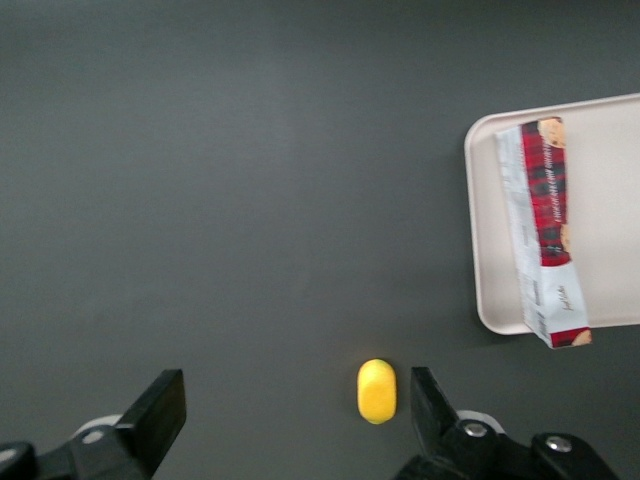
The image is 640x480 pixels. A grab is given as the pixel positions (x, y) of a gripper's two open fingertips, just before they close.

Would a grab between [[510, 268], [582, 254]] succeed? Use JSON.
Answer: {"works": true}

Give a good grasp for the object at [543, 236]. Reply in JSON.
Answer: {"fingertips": [[508, 246], [576, 230]]}

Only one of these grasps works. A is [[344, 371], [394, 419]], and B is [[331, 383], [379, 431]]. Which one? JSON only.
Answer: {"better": "A", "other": "slips"}

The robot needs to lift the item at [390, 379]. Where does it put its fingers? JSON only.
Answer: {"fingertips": [[350, 387], [402, 389]]}

